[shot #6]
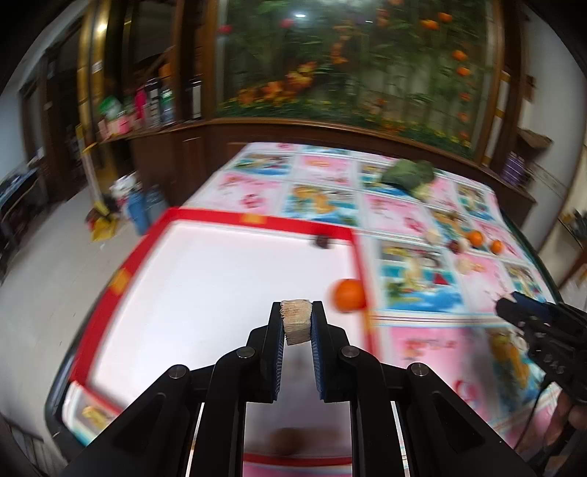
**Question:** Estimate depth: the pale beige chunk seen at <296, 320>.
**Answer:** 11.6 centimetres.

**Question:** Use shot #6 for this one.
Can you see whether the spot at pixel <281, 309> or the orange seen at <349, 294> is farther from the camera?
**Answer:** The orange seen at <349, 294>.

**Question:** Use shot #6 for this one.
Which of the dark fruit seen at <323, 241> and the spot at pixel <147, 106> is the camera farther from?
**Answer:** The spot at pixel <147, 106>.

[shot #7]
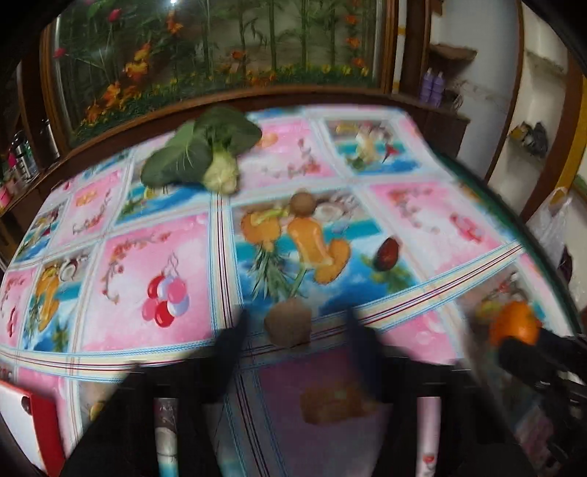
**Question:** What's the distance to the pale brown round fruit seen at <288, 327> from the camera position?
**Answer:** 10.3 centimetres.

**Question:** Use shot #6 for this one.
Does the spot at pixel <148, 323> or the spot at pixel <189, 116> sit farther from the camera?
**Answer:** The spot at pixel <189, 116>.

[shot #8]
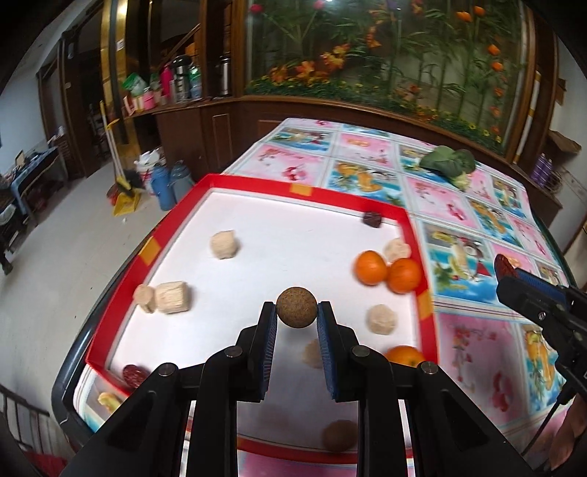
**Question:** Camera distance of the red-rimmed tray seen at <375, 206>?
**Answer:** 26.9 centimetres.

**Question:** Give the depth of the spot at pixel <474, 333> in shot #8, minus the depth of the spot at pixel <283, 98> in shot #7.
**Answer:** -66.1 centimetres.

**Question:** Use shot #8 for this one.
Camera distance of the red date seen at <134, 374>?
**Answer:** 12.8 centimetres.

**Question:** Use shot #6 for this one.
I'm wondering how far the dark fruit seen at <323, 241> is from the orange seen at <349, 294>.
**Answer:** 9.7 centimetres.

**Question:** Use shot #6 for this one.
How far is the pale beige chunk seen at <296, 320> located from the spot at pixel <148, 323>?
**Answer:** 17.3 centimetres.

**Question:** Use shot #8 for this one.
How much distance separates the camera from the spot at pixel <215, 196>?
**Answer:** 29.0 centimetres.

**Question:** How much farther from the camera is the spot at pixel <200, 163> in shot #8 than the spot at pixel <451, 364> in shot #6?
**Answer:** 117.6 centimetres.

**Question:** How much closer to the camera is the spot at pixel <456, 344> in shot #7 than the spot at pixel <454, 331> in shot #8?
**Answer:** 7.8 centimetres.

